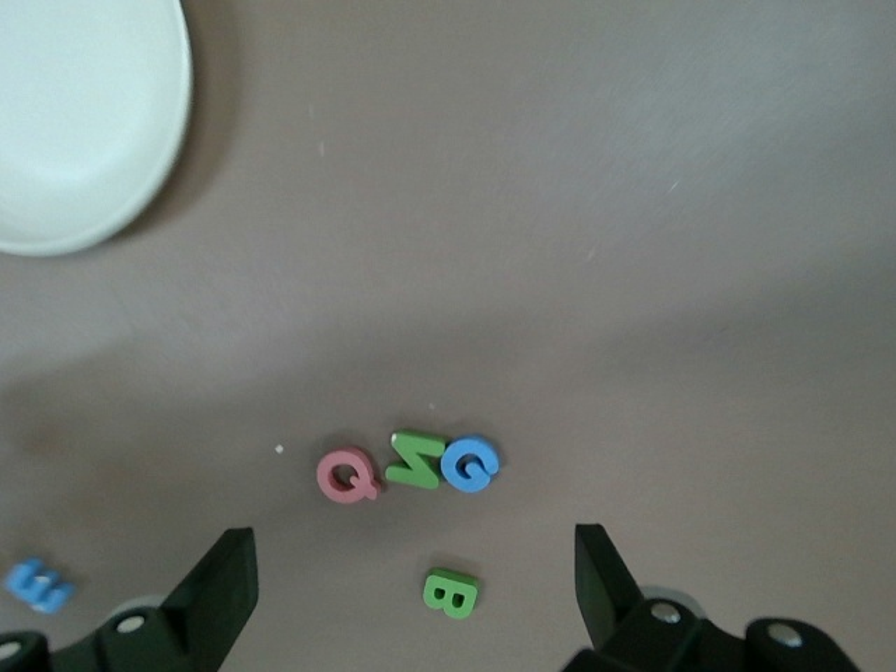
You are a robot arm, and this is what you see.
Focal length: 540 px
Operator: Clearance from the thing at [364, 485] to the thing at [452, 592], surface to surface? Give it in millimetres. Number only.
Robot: 56
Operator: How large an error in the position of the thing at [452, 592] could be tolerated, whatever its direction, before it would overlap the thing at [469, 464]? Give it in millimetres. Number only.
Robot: 56
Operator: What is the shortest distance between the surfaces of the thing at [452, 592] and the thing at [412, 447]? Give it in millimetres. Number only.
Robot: 54
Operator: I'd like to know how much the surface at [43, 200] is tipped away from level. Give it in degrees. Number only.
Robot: 21
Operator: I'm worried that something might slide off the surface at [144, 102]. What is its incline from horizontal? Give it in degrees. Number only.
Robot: 13
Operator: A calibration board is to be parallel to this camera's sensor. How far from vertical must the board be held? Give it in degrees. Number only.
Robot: 78
